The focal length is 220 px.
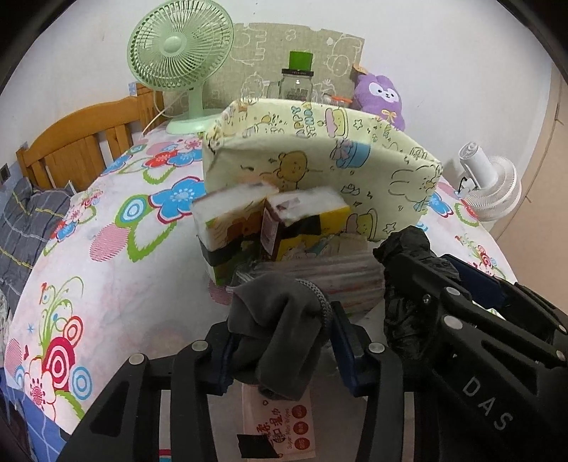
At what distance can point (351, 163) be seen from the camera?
0.14m

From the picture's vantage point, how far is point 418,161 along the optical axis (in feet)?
0.46

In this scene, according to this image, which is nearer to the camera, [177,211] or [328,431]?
[328,431]

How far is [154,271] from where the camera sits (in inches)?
6.54

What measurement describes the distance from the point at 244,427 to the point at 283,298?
83 mm

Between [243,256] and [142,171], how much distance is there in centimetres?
27.0

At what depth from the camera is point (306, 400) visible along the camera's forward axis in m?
0.10

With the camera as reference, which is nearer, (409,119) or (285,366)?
(285,366)

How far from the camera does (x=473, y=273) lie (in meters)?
0.10

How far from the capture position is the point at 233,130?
19.4 cm

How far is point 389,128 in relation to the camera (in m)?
0.22

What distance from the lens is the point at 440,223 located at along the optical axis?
25.2cm

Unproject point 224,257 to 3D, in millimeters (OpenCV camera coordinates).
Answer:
(-40, 6, 137)

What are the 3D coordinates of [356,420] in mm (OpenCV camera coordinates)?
(45, 111, 103)

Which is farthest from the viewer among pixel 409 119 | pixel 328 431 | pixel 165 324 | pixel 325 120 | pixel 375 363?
pixel 409 119

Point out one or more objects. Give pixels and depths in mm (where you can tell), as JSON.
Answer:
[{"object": "dark grey sock", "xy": [280, 320], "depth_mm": 86}, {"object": "pale yellow cartoon-print fabric box", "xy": [319, 166], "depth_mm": 140}, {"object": "striped clear pouch", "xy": [329, 277]}, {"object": "green fan", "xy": [177, 53]}]

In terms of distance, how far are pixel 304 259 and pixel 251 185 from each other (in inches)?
2.39

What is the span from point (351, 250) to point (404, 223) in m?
0.07
